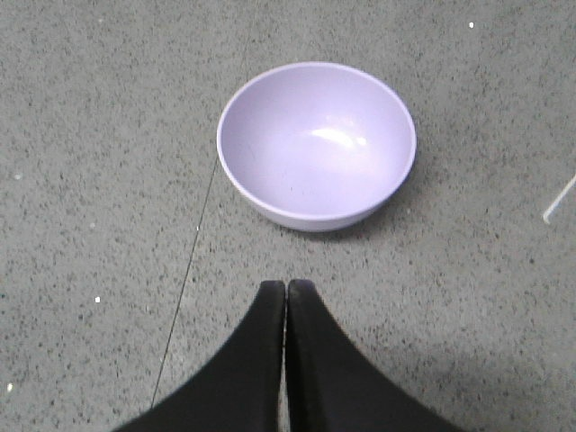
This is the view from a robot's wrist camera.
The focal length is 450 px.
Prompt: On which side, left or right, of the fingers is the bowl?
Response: Right.

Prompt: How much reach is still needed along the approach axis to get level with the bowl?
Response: Looks like 24.4 centimetres.

